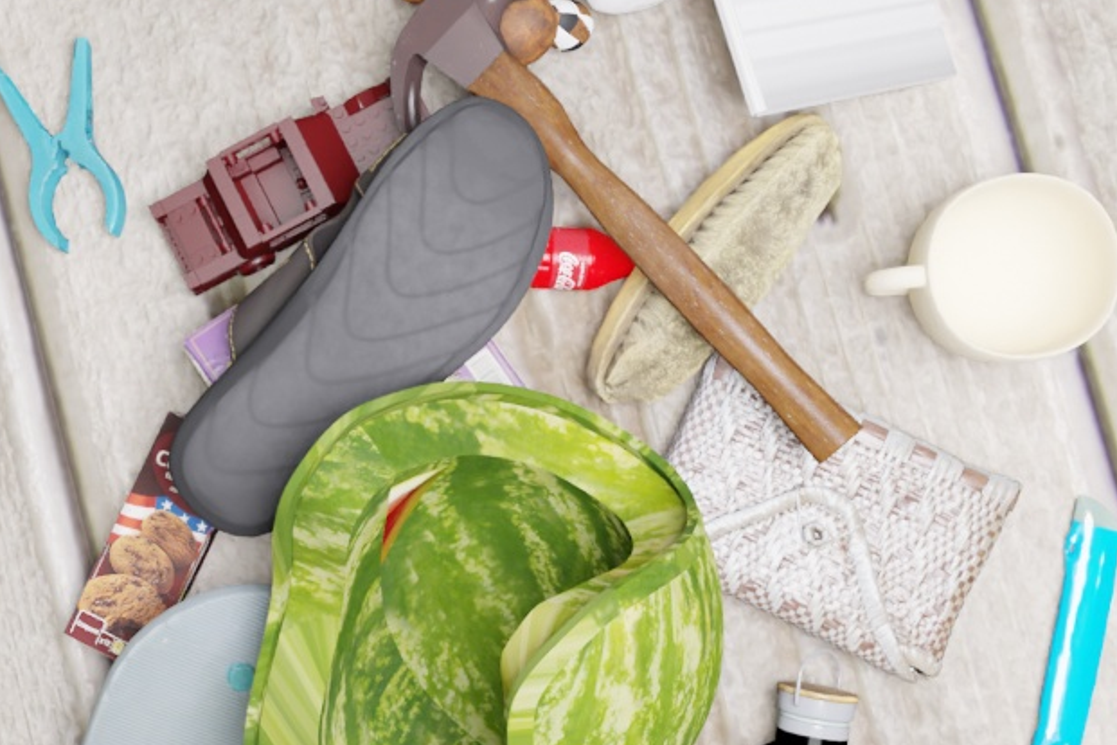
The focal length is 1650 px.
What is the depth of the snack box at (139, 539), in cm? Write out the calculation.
Edges: (181, 416), (75, 639)
Actual size across the line of sight: about 14.3 cm
Size in pixels = sqrt((181 - 75)^2 + (639 - 416)^2) = 247 px
Distance = focal length * actual size / size in pixels = 1650 * 14.3 / 247 = 95.5 cm
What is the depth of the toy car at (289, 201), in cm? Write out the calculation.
Edges: (171, 247), (397, 126)
Actual size across the line of sight: about 14.6 cm
Size in pixels = sqrt((397 - 171)^2 + (247 - 126)^2) = 256 px
Distance = focal length * actual size / size in pixels = 1650 * 14.6 / 256 = 94.1 cm
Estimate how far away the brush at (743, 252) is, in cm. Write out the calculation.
Edges: (831, 127), (597, 393)
Actual size across the line of sight: about 19.5 cm
Size in pixels = sqrt((831 - 597)^2 + (393 - 127)^2) = 354 px
Distance = focal length * actual size / size in pixels = 1650 * 19.5 / 354 = 90.9 cm
